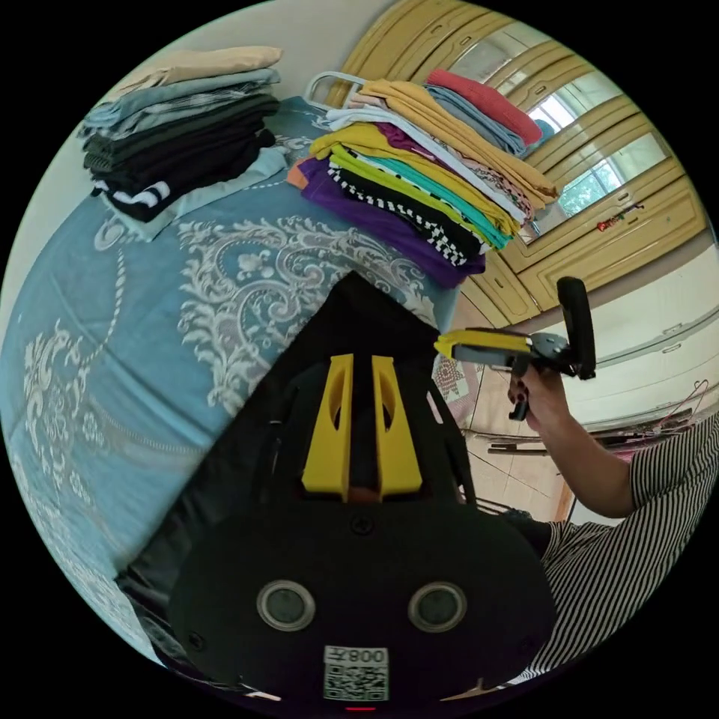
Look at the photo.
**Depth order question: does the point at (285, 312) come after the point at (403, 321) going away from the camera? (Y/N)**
N.

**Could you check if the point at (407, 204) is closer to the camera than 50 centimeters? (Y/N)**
Y.

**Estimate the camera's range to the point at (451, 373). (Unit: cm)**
Estimated at 129.0 centimeters.

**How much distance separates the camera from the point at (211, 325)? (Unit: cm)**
It's about 25.5 centimeters away.

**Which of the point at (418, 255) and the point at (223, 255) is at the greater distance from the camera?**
It's the point at (418, 255).

